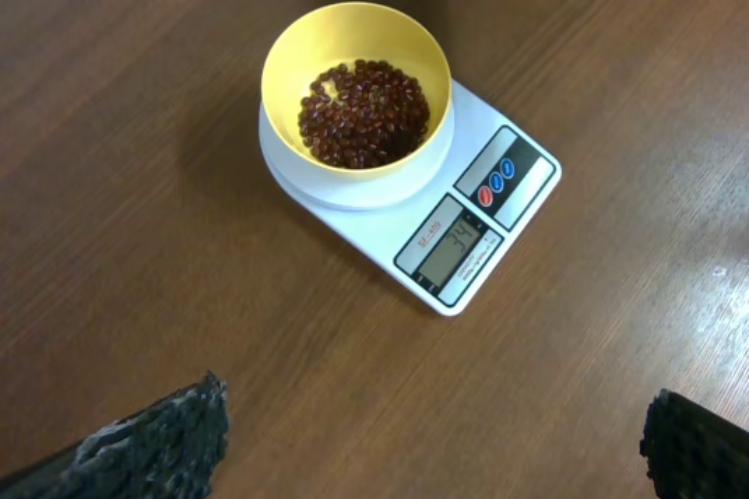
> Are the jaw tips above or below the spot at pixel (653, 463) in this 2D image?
above
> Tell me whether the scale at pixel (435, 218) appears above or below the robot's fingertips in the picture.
above
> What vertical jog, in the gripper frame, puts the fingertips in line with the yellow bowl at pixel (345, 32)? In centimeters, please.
7.1 up
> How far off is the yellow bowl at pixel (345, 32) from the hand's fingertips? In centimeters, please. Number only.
29.6
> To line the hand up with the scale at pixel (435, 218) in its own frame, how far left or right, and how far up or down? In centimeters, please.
0.6 left; 5.4 down
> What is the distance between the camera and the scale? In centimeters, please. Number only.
33.7
